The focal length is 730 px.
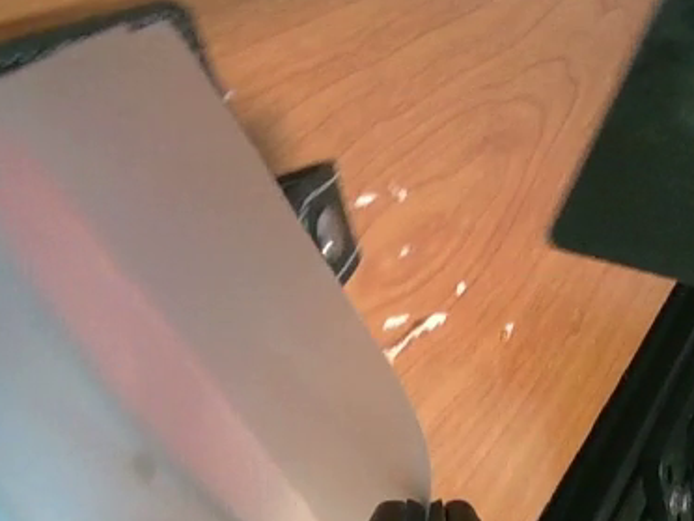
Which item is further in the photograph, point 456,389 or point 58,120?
point 456,389

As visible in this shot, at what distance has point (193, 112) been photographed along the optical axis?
5.67 inches

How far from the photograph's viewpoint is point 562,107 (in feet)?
0.877

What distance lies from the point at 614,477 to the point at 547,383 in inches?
3.38

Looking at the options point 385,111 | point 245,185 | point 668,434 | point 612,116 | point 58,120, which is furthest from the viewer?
point 668,434

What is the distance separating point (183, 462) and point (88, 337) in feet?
0.101

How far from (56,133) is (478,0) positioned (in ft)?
0.481

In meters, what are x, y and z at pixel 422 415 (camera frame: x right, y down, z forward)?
(0.022, 0.046, 0.214)

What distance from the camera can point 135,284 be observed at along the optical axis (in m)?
0.132

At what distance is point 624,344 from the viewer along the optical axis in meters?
0.320

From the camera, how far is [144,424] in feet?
0.435

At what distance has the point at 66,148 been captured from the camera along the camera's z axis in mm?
124

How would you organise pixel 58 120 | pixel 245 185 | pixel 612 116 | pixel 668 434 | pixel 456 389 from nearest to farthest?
pixel 612 116 < pixel 58 120 < pixel 245 185 < pixel 456 389 < pixel 668 434

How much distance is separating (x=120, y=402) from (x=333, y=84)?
3.63 inches

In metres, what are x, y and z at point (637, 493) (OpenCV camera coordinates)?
(0.140, 0.112, 0.337)

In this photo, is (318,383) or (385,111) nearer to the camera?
(318,383)

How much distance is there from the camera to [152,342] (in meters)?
0.134

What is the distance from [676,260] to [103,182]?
96 mm

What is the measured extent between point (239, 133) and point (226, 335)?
4.1cm

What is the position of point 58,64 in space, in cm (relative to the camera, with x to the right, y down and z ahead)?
(-4.7, -3.2, 12.6)

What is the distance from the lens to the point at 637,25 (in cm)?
31.2

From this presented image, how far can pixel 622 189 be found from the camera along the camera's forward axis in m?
0.106
